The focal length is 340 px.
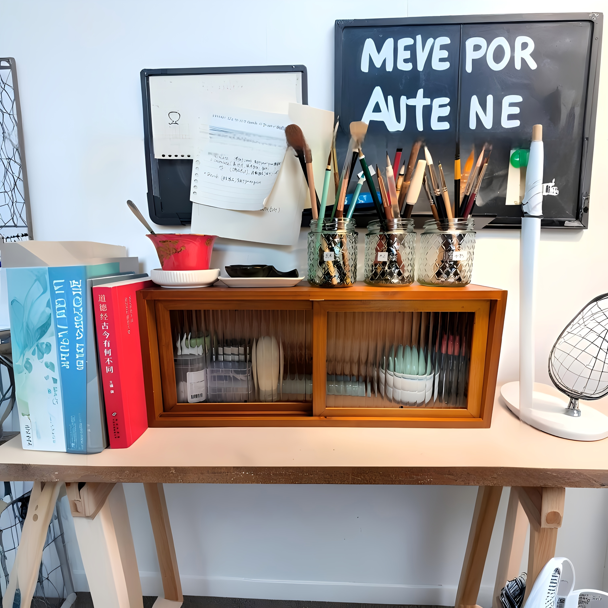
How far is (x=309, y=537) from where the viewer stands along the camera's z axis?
37.3 inches

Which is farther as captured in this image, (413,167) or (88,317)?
(413,167)

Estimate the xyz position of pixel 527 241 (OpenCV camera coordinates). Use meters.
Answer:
(0.39, -0.11, 0.59)

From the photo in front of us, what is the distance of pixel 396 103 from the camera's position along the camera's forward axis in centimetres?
73

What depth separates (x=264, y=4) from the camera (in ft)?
2.39

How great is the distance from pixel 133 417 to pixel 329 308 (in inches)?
15.8

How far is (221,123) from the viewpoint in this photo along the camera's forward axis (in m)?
0.75

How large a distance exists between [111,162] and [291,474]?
788 millimetres

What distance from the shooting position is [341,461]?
53 cm

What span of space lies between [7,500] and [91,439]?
1.96 ft

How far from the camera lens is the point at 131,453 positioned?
568mm

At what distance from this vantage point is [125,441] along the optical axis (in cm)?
58

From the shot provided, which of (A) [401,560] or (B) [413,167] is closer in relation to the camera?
(B) [413,167]

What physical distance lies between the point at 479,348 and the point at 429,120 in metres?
0.50

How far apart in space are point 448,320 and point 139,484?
0.97m

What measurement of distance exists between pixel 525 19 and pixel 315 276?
693 millimetres

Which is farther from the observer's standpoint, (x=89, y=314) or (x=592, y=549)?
(x=592, y=549)

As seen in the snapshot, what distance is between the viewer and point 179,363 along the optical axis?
0.68m

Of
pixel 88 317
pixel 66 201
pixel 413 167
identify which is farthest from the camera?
pixel 66 201

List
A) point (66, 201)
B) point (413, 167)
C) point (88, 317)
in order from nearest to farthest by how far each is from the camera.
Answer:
point (88, 317) < point (413, 167) < point (66, 201)

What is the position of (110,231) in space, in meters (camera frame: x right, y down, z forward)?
(-0.47, -0.18, 0.82)

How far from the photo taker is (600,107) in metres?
0.73

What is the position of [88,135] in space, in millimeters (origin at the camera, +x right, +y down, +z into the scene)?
(-505, -395, 786)
